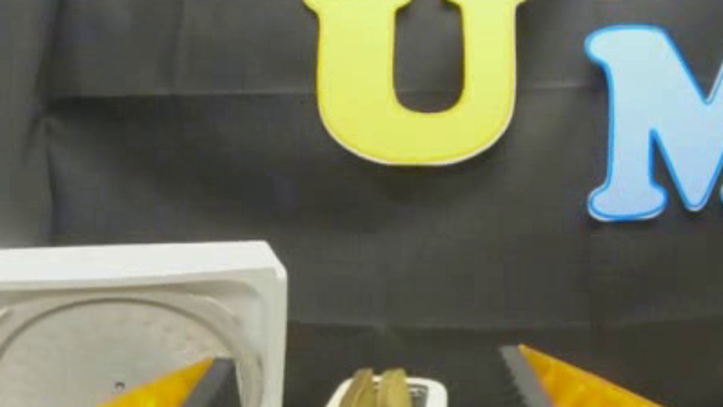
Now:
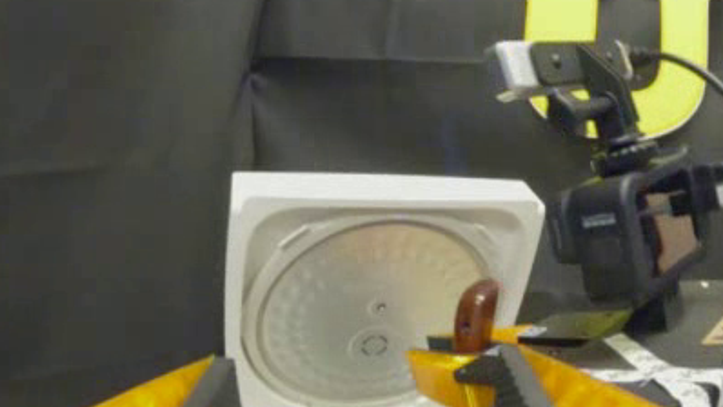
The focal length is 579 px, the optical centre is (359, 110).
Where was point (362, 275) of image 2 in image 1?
[87, 355]
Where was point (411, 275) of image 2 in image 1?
[142, 352]
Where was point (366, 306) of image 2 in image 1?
[103, 387]
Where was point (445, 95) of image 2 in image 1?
[237, 129]
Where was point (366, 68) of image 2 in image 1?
[155, 103]
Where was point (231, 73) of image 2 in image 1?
[20, 118]
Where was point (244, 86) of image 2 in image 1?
[36, 130]
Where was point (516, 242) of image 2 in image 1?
[261, 308]
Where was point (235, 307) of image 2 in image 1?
out of view
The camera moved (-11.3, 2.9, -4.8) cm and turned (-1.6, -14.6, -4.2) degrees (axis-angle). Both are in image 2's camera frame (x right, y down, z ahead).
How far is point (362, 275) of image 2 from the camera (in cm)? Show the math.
Same point in image 1: (87, 355)
Lens distortion: too large to triangulate
Depth by eye: about 42.8 cm
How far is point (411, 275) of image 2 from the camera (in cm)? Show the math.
Same point in image 1: (142, 352)
Lens distortion: too large to triangulate
Depth by eye: about 44.4 cm
